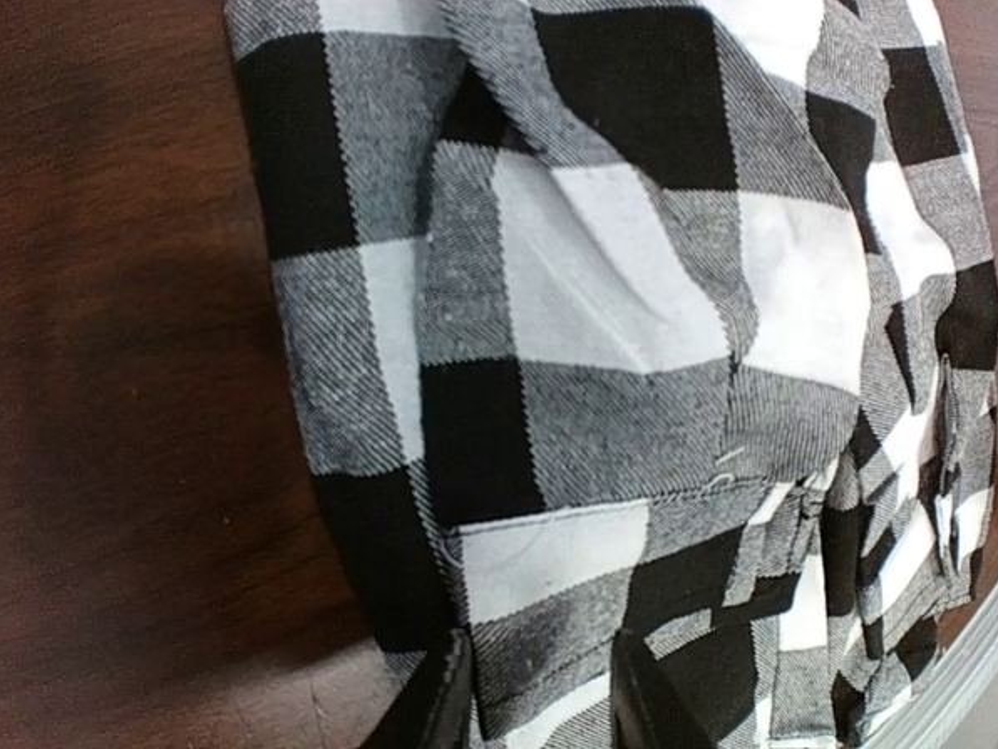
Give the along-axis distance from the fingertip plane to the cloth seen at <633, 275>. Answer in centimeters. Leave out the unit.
2.6
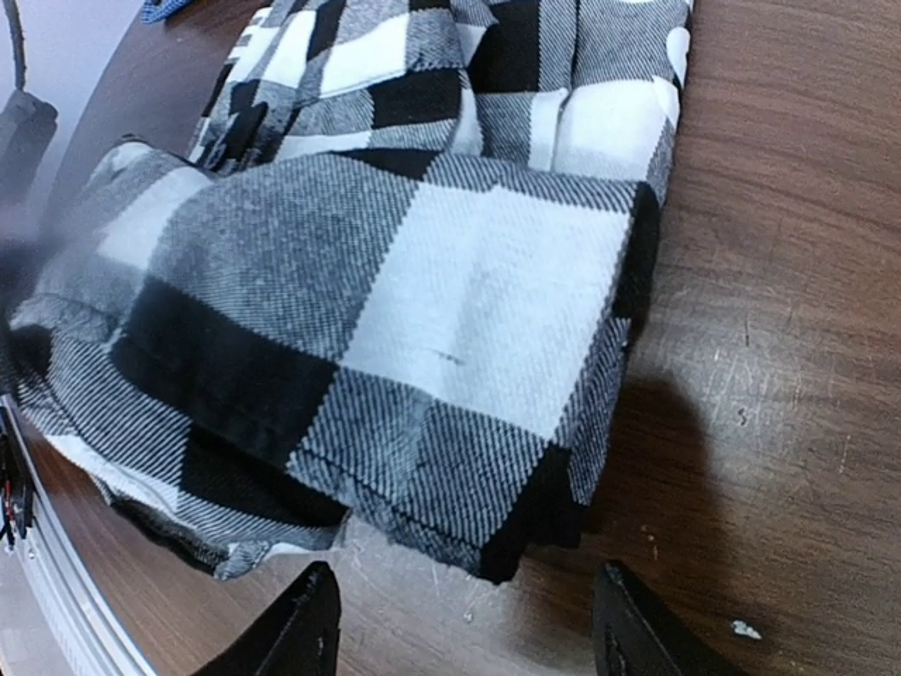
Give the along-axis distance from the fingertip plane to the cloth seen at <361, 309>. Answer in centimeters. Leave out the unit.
1.0
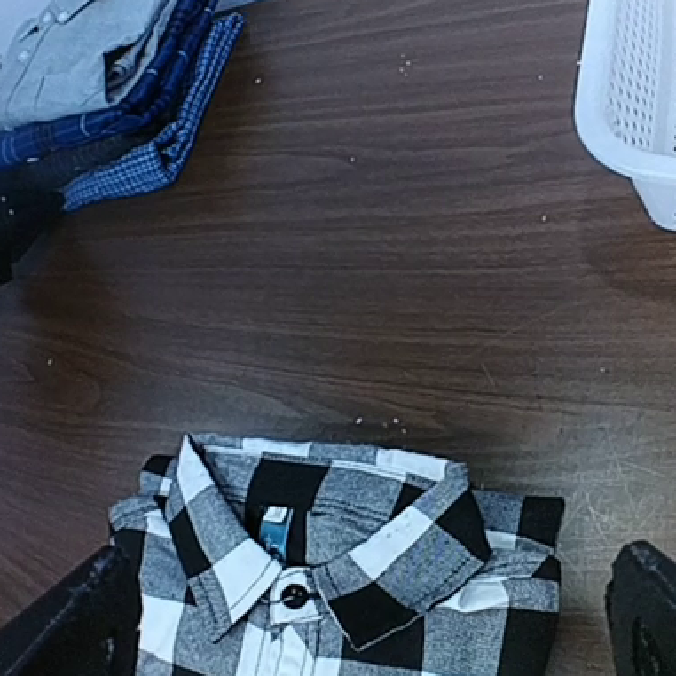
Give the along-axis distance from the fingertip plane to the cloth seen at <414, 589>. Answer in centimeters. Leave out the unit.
9.7
